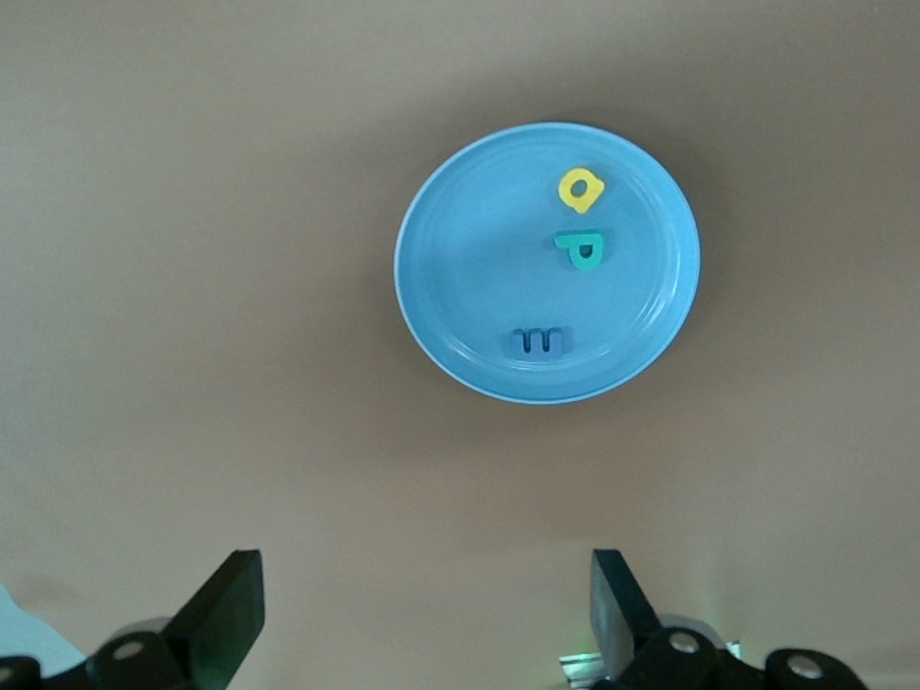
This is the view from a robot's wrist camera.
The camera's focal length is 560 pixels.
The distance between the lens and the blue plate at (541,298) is 39.1 centimeters.
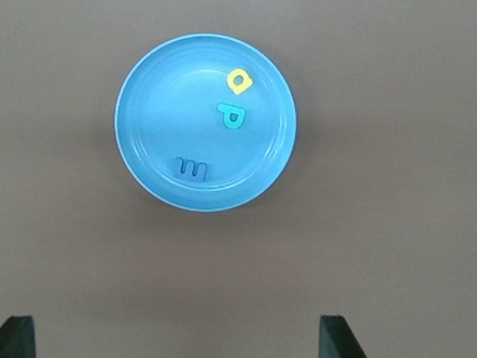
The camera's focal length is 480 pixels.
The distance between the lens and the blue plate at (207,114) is 54.0 centimeters.
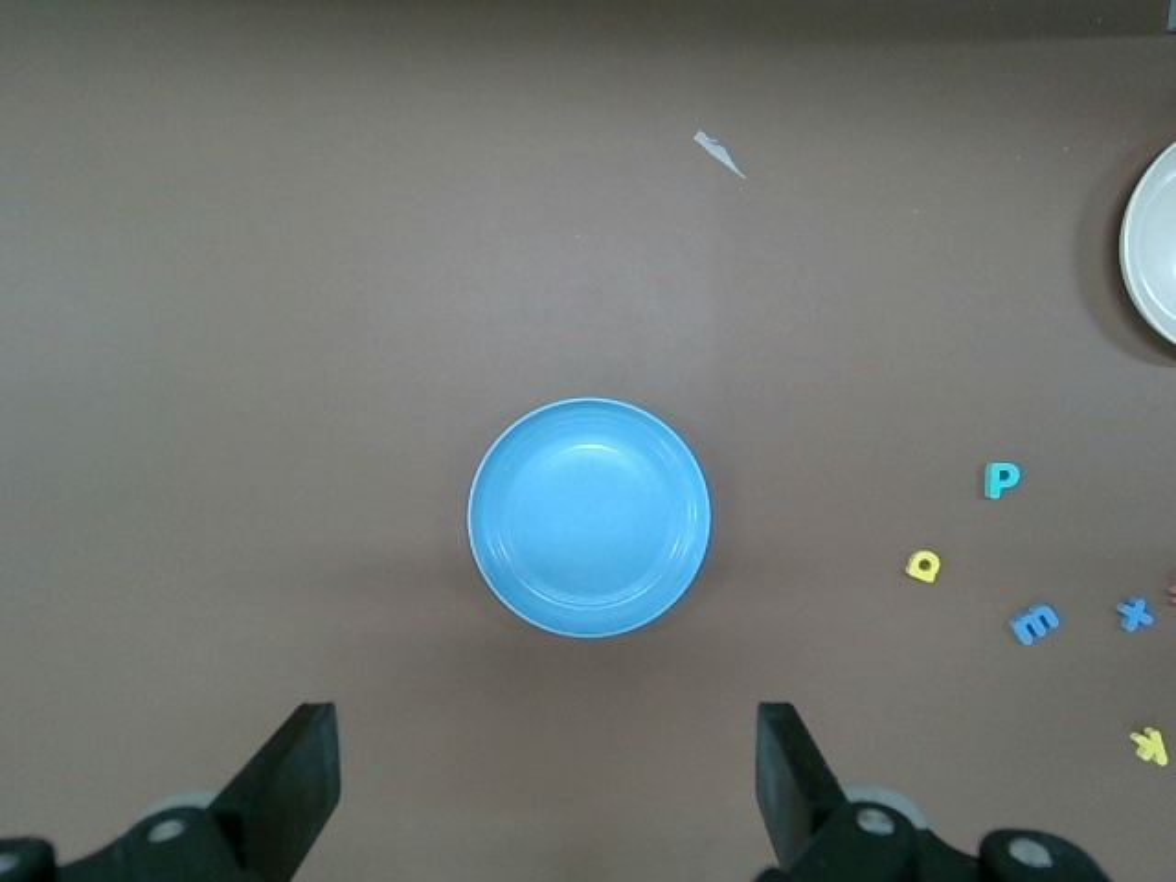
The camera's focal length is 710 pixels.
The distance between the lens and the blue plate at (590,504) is 59.7 centimeters.
